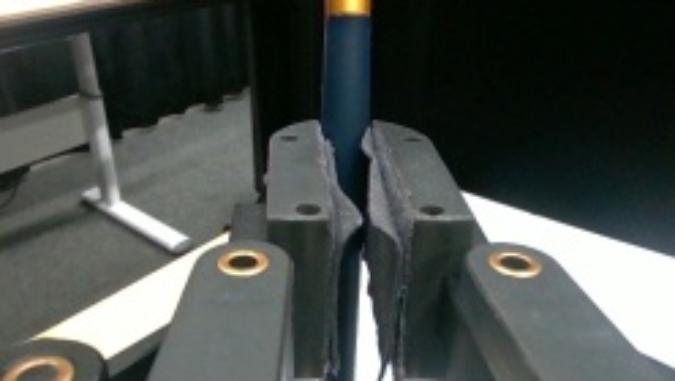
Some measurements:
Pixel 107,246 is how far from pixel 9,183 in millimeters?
578 mm
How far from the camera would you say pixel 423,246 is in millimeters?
81 mm
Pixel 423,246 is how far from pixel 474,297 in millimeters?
11 mm
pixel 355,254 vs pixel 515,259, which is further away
Pixel 355,254
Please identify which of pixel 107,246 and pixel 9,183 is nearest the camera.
Pixel 107,246
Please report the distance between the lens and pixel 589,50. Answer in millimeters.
723 mm
